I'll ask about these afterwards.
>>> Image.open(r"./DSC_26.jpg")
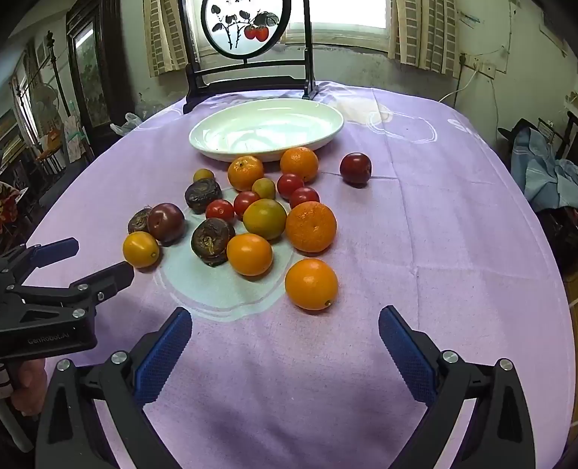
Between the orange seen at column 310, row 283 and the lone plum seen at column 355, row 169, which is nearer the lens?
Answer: The orange
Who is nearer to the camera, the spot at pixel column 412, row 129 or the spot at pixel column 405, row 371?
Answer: The spot at pixel column 405, row 371
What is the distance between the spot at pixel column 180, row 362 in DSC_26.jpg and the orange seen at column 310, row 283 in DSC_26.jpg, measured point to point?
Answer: 4.6 inches
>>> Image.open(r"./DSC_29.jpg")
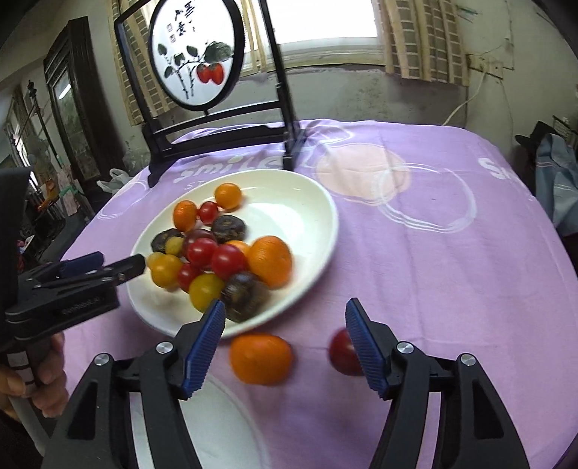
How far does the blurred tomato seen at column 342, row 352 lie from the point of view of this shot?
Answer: 5.4 inches
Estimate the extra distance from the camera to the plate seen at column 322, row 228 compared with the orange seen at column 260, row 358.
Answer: 4.1 inches
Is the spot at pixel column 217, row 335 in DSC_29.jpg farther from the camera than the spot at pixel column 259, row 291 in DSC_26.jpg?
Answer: No
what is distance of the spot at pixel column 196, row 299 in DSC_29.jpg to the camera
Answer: 7.2 inches
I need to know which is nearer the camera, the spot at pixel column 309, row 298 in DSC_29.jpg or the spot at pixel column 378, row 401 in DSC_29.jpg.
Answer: The spot at pixel column 378, row 401 in DSC_29.jpg
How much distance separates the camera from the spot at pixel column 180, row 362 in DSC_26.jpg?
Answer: 5.6 inches
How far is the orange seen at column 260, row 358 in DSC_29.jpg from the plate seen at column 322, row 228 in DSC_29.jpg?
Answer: 5.8 inches
